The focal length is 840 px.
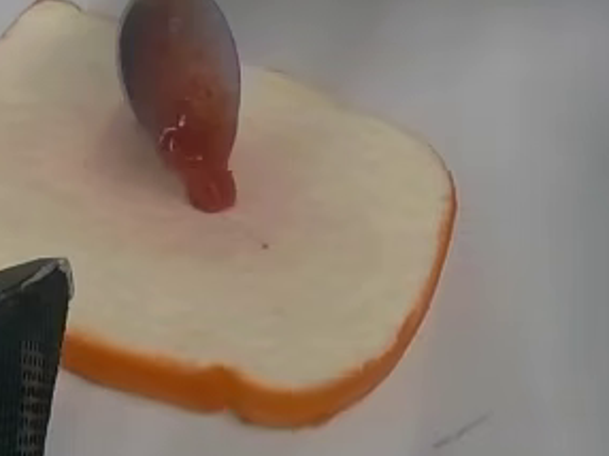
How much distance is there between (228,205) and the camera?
0.644 ft

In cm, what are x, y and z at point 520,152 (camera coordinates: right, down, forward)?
(6.2, -2.2, 24.2)

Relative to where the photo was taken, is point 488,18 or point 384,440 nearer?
point 384,440

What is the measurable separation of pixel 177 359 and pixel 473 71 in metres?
0.150

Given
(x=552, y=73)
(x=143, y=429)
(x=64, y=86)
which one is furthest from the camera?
(x=552, y=73)

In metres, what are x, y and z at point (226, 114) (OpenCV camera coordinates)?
(-0.017, -0.025, 0.184)

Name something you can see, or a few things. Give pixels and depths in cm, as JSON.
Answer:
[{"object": "shiny silver metal spoon", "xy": [175, 13], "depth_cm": 17.0}]

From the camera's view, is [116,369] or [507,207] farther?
[507,207]

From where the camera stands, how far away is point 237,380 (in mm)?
165

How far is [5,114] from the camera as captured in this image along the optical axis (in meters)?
0.209

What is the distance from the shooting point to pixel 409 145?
22.0 centimetres

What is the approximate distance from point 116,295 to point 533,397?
0.092 m

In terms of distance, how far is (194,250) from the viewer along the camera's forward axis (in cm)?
18.7

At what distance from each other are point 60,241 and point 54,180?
20 millimetres

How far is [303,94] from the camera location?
0.231 m

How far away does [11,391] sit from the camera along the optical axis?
81 millimetres

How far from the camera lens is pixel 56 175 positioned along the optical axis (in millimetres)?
197

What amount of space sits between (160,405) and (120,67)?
2.84 inches
